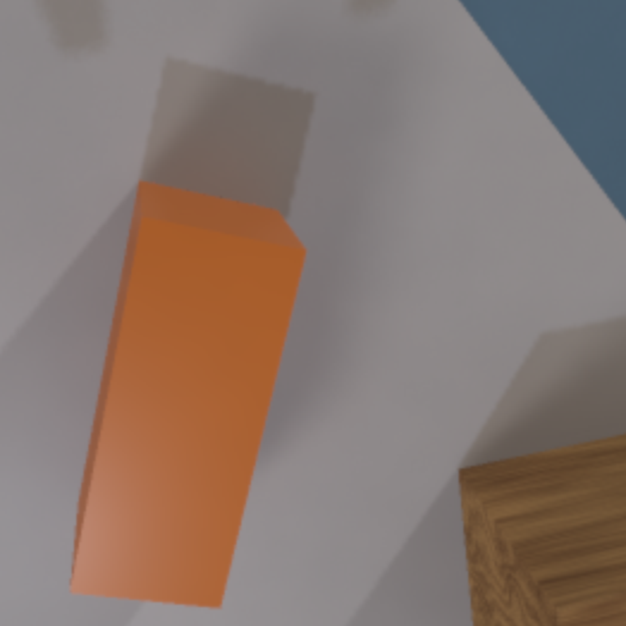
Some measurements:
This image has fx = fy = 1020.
What's the length of the vector from point 209,34 to the block near 182,395?
A: 3.5 centimetres
B: 0.9 centimetres
C: 1.8 centimetres
D: 6.9 centimetres

D

Distance of point 204,591 from the lens?
A: 18.7 centimetres
B: 9.7 centimetres

A

Out of the block near 182,395 and point 443,462, which is closer in?
A: point 443,462
B: the block near 182,395

B

Estimate the camera's range to point 89,275.
A: 6.6 centimetres
B: 11.6 centimetres
C: 20.3 centimetres
D: 35.5 centimetres

C

Measure point 297,412 to point 204,591, straight line.
A: 4.7 centimetres
B: 2.2 centimetres

A

